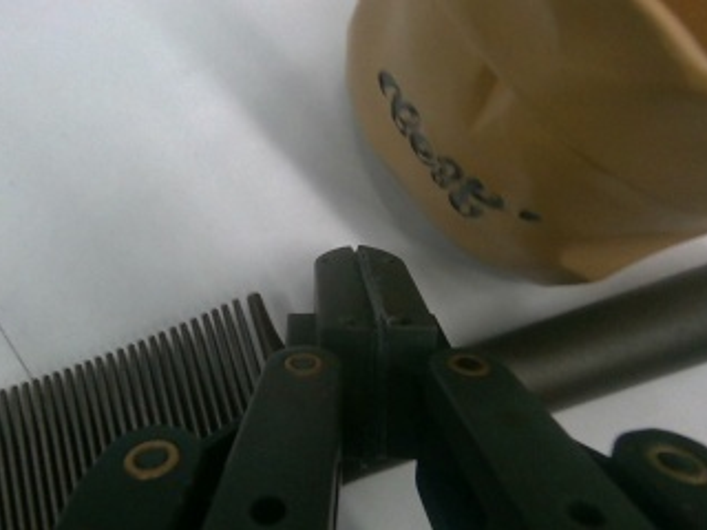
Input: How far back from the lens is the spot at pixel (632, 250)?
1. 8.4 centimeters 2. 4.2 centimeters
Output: 1
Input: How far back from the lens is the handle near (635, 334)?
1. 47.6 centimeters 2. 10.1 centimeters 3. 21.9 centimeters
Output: 2
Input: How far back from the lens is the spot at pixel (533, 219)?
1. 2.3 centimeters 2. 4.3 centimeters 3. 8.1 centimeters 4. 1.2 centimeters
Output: 3
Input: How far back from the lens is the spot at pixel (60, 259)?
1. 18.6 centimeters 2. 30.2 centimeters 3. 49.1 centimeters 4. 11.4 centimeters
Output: 4
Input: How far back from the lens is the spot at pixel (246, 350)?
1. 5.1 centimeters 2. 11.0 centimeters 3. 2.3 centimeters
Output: 2
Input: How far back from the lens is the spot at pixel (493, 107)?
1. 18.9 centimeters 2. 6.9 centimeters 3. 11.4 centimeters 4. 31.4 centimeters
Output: 2
